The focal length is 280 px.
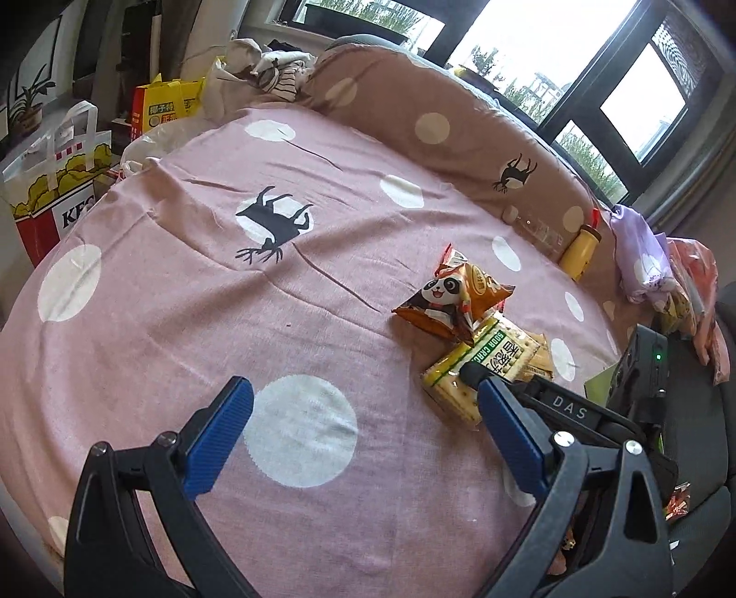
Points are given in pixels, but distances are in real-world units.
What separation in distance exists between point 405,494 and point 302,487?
0.067 meters

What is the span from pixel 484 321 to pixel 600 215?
0.632 meters

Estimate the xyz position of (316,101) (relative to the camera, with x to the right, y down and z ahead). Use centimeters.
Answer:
(-10.0, -38.6, 44.2)

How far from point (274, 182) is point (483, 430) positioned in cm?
30.5

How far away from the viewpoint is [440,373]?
0.672 ft

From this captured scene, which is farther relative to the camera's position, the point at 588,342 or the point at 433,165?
the point at 433,165

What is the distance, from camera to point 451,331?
0.219m

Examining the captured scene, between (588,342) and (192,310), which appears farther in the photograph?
(588,342)

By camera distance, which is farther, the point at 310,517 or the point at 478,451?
the point at 478,451

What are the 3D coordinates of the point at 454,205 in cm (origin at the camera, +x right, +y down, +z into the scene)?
(13.8, -15.3, 41.9)

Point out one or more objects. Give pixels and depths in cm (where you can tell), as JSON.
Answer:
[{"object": "panda bag", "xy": [453, 301], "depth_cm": 21.6}, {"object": "pink dotted bedsheet", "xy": [183, 299], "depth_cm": 15.3}, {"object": "cracker pack", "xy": [485, 359], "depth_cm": 21.3}, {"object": "yellow bottle", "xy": [582, 250], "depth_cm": 52.6}, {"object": "clear jar", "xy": [537, 229]}, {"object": "brown pillow", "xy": [437, 129], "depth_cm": 47.5}]

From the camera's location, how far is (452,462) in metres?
0.177

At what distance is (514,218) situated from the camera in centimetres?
52.8

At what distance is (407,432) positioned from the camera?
179 millimetres

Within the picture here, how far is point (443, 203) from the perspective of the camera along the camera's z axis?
1.316 feet

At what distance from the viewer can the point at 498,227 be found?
0.451 metres

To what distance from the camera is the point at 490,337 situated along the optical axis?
0.225 meters

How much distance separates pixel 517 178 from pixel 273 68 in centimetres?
54.2
